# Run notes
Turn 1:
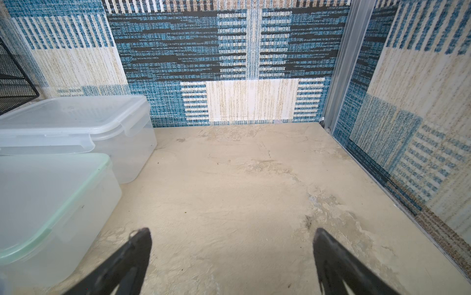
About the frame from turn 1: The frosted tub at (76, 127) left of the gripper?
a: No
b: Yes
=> b: Yes
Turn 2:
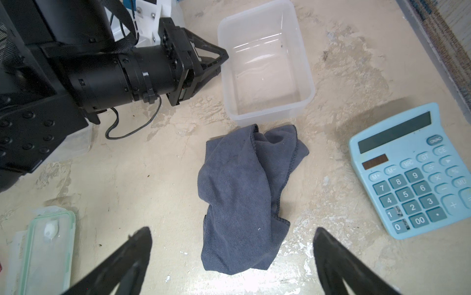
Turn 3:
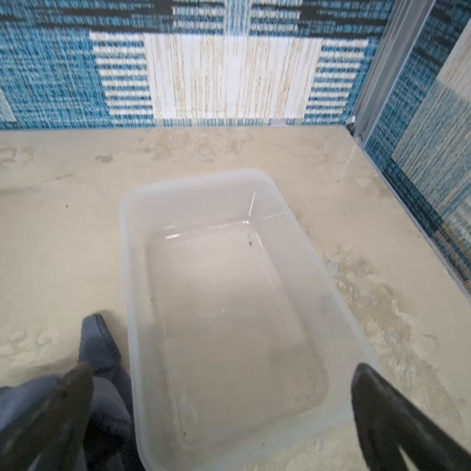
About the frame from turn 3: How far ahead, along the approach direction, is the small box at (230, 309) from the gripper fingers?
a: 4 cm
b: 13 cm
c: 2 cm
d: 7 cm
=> b: 13 cm
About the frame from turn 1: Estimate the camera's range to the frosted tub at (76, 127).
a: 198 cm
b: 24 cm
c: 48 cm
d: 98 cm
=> b: 24 cm
